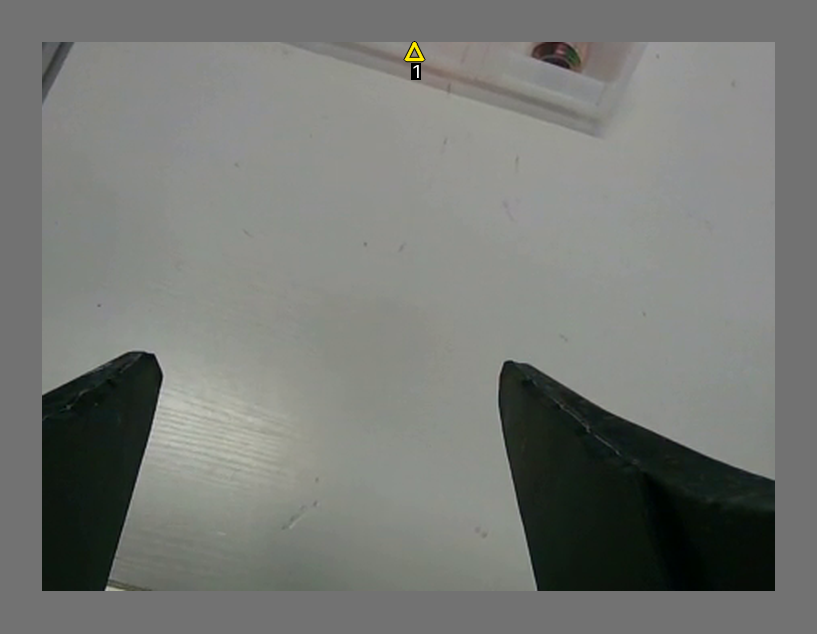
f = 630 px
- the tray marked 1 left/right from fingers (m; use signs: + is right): 0.054
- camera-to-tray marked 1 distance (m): 0.511
